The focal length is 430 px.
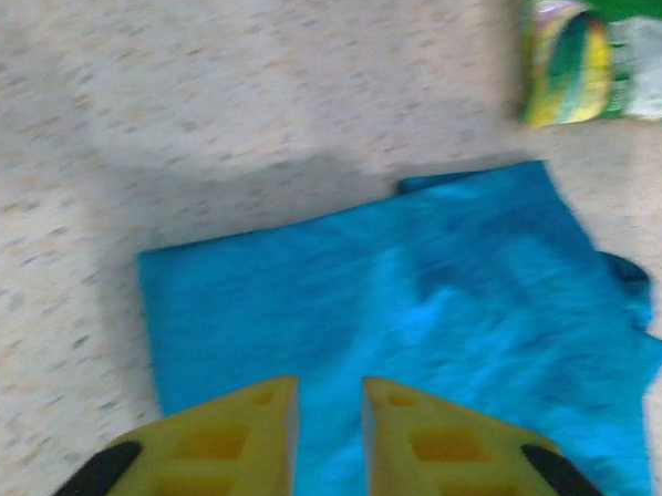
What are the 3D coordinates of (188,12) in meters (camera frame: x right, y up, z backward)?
(-0.058, 0.096, -0.171)

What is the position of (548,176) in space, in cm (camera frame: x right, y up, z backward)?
(12.2, 4.0, -24.1)

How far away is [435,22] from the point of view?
22.3 centimetres

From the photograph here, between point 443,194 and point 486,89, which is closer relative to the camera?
point 443,194

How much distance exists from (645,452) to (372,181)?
207mm

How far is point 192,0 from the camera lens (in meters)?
0.172

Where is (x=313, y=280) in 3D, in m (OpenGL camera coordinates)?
(-0.006, -0.012, -0.161)

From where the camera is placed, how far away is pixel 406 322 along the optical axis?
0.613 ft

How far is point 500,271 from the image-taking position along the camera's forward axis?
8.40 inches

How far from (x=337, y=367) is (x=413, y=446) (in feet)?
0.319

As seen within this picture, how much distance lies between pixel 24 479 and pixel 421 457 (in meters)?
0.147

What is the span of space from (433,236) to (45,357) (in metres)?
0.162

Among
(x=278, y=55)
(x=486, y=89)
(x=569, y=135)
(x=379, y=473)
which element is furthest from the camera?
(x=569, y=135)

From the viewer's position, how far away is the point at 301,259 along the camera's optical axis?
0.159m

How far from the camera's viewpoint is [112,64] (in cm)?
15.9

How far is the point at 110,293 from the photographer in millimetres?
157

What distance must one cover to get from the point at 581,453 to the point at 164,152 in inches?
9.85

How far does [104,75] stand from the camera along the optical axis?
15.8 centimetres

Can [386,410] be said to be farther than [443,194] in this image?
No

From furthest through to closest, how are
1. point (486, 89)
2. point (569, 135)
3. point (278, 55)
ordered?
point (569, 135)
point (486, 89)
point (278, 55)

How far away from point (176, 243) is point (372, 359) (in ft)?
0.299

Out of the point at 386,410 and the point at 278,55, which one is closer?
the point at 386,410

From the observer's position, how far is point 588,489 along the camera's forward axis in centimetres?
5.4
